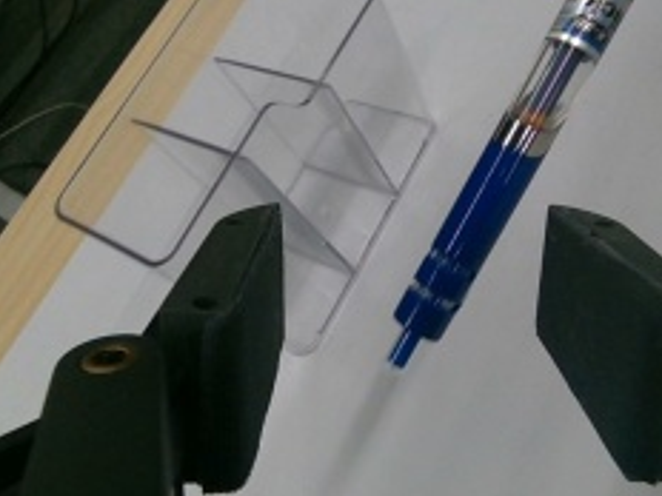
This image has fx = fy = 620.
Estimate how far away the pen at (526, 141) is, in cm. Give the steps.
Actual size ≈ 1.1 cm
Edges: (498, 126), (545, 152)
Apparent size = sqrt((545 - 498)^2 + (152 - 126)^2) = 54 px
Distance from the camera = focal length * actual size / apparent size = 620 * 1.1 / 54 = 12.6 cm
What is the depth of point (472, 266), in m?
0.130
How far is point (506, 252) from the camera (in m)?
0.258
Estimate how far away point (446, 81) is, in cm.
30.6
